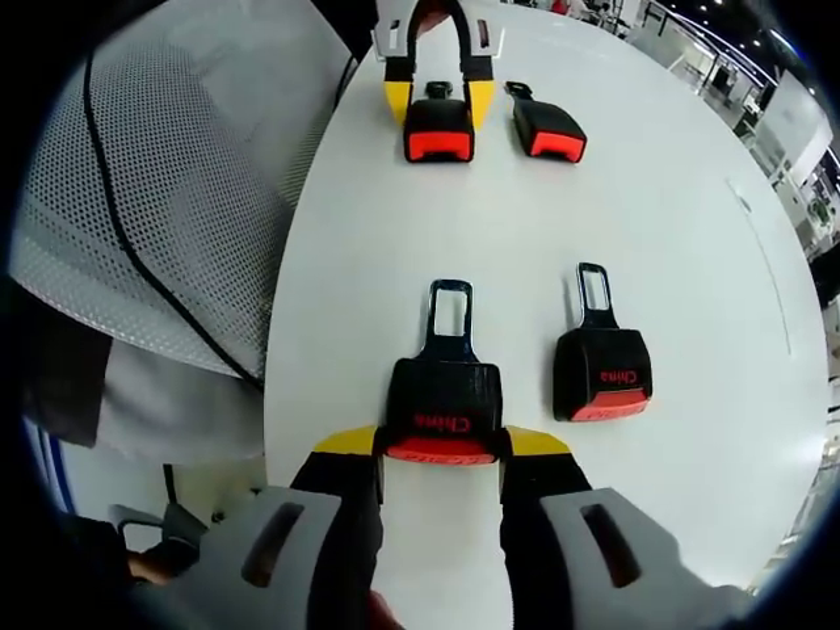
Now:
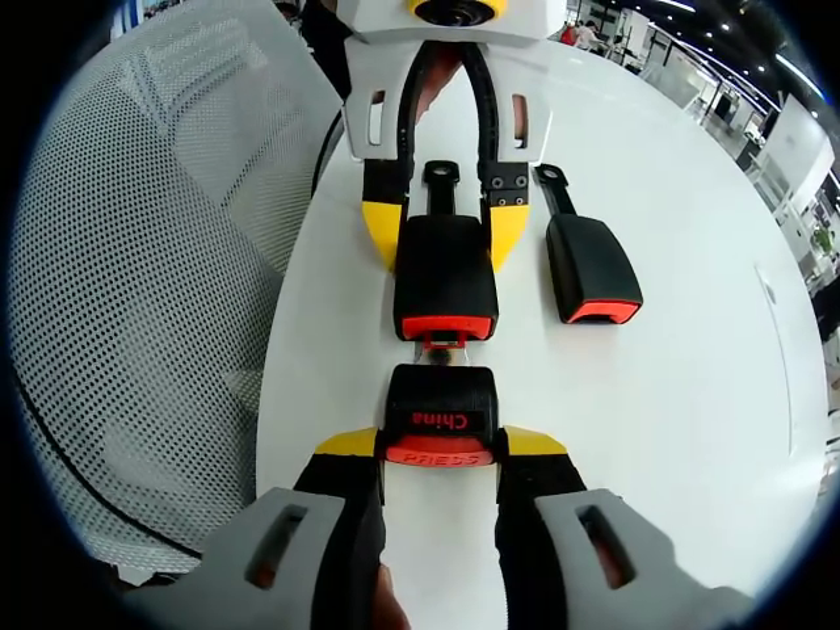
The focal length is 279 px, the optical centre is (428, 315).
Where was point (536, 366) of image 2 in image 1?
[511, 183]
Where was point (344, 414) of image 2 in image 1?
[365, 212]
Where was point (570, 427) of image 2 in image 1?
[546, 222]
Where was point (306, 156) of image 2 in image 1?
[327, 87]
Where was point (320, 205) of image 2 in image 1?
[341, 116]
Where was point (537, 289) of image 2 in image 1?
[508, 145]
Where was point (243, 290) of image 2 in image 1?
[285, 158]
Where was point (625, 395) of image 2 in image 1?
[592, 213]
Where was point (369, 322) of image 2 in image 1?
[385, 162]
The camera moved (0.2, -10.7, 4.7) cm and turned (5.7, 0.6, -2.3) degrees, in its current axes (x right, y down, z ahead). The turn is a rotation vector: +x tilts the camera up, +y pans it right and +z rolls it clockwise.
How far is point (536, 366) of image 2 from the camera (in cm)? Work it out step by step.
In image 1: (511, 183)
Lens distortion: too large to triangulate
Depth ≈ 14.9 cm
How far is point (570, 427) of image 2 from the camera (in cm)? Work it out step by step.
In image 1: (546, 222)
Lens distortion: too large to triangulate
Depth ≈ 13.4 cm
